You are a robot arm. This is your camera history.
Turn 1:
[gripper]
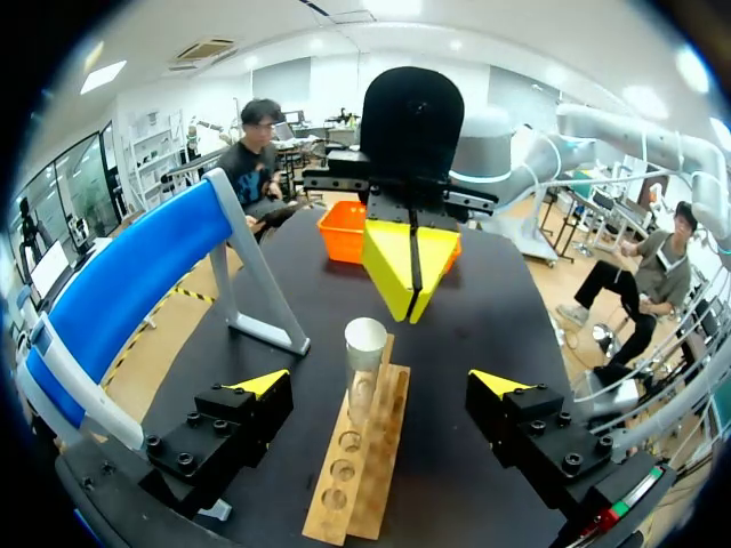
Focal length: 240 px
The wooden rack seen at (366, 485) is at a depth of 201 millimetres.
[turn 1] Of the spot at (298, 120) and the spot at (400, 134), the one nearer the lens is the spot at (400, 134).
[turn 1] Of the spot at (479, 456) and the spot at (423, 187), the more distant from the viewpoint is the spot at (479, 456).
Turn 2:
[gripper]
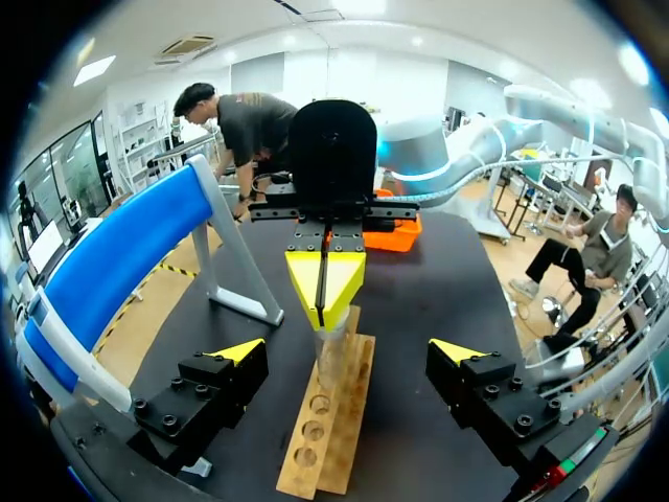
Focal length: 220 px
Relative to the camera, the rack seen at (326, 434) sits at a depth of 164 millimetres.
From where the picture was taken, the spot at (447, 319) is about 370 millimetres away.
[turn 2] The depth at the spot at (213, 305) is 366 millimetres.
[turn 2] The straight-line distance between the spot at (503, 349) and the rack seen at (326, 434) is 344 millimetres.
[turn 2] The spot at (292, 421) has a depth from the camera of 234 millimetres.
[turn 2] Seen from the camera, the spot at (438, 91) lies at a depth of 3481 millimetres.
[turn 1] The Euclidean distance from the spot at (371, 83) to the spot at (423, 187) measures 78 millimetres.
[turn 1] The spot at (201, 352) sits 328 millimetres from the camera.
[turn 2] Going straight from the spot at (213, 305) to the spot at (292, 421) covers 258 millimetres.
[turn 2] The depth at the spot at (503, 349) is 311 millimetres.
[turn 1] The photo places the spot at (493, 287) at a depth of 489 millimetres.
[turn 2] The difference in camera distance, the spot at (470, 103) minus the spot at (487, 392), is 3423 millimetres.
